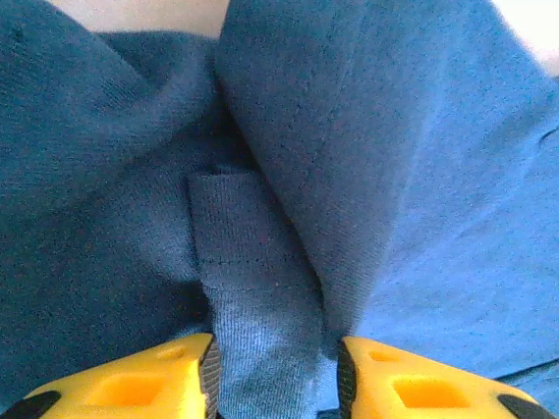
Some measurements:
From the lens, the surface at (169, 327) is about 99mm away.
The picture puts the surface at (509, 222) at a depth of 196mm.
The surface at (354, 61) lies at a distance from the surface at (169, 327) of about 77mm.
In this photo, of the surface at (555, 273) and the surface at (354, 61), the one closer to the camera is the surface at (354, 61).
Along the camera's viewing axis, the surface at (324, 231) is 84mm out.
